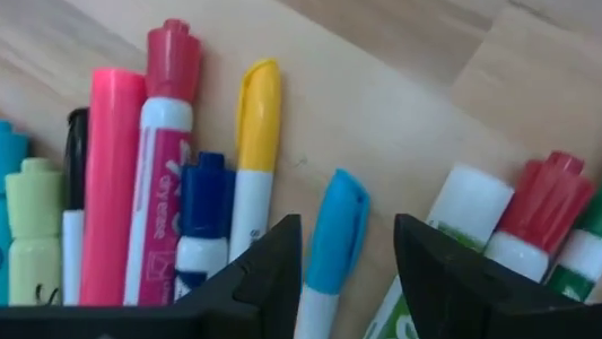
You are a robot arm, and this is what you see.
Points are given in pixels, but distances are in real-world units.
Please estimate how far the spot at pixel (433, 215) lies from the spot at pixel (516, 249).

2.5 cm

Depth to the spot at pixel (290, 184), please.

13.1 cm

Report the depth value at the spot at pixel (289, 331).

8.5 cm

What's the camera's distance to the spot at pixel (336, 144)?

12.8 cm

